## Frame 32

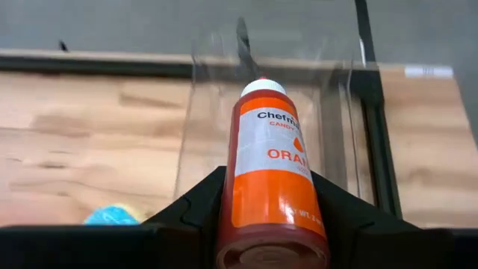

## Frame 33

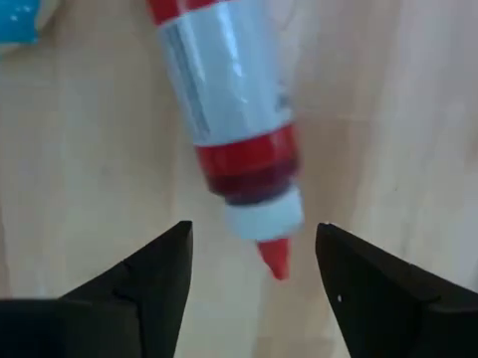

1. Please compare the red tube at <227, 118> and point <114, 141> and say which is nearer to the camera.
the red tube at <227, 118>
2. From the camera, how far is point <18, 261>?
roughly 13 centimeters
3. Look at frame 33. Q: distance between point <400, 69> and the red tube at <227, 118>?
roughly 8 centimeters
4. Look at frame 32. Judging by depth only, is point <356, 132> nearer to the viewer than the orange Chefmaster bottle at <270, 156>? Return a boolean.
false
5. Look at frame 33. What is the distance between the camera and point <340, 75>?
roughly 13 centimeters
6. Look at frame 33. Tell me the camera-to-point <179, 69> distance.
roughly 9 centimeters
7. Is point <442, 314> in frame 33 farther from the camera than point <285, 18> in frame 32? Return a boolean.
false
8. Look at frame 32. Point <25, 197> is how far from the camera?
roughly 31 centimeters
